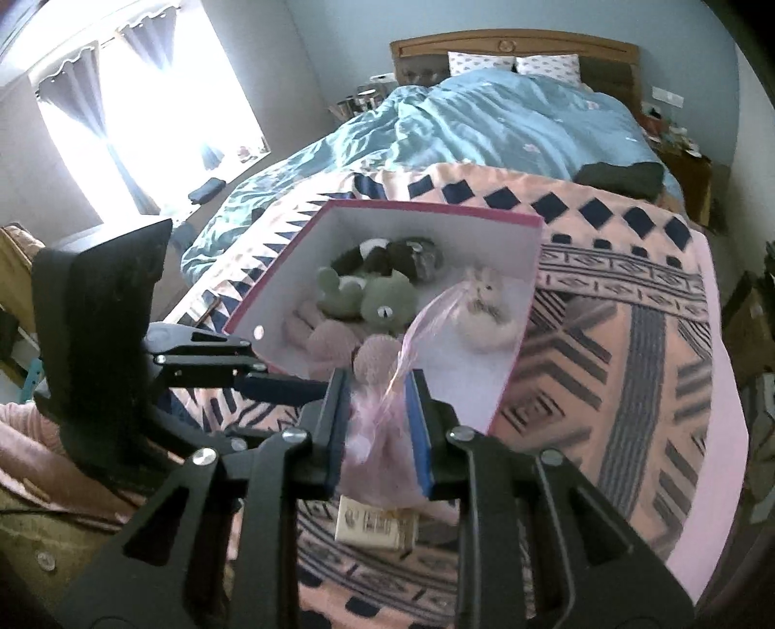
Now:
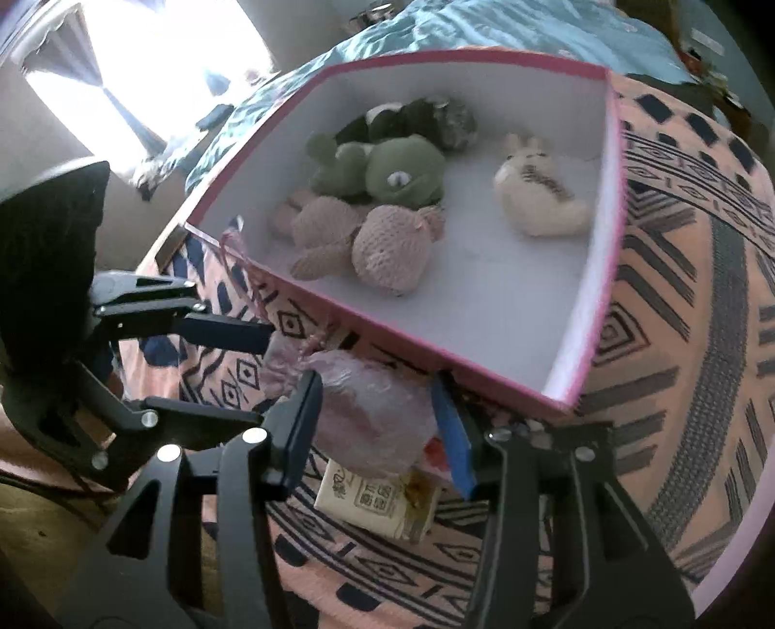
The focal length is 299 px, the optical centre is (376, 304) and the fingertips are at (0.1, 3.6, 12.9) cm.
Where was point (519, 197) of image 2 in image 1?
[469, 325]
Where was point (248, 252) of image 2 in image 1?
[267, 355]
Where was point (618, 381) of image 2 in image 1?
[539, 444]
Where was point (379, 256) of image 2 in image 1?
[373, 372]
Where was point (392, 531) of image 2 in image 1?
[391, 543]
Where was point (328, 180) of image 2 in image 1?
[332, 305]
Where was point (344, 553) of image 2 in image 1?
[351, 572]
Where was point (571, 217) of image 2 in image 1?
[506, 335]
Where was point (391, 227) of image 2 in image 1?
[381, 352]
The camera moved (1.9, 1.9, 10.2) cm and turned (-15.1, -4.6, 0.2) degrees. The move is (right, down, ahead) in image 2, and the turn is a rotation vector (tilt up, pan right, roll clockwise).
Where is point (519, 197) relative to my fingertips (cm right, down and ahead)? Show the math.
Same point in image 1: (469, 325)
Lens distortion: too large to triangulate
Depth by eye: about 16.7 cm
Right of the camera: about 9.2 cm
Down from the camera: about -6.8 cm
From the fingertips = (right, down, depth) - fingertips = (9.2, -6.8, 16.7) - (0.1, 3.6, 12.9) = (9.1, -10.4, 3.8) cm
If I closed now, would that point be between the fingertips? no
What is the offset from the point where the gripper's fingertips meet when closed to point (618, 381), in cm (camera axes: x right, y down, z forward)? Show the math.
Same point in image 1: (539, 444)
Lens distortion: too large to triangulate
Depth by eye: about 14.3 cm
Right of the camera: about 15.9 cm
Down from the camera: about 5.1 cm
From the fingertips = (right, down, depth) - fingertips = (15.9, 5.1, 14.3) - (0.1, 3.6, 12.9) = (15.8, 1.5, 1.4) cm
If I closed now, would that point be between the fingertips? no
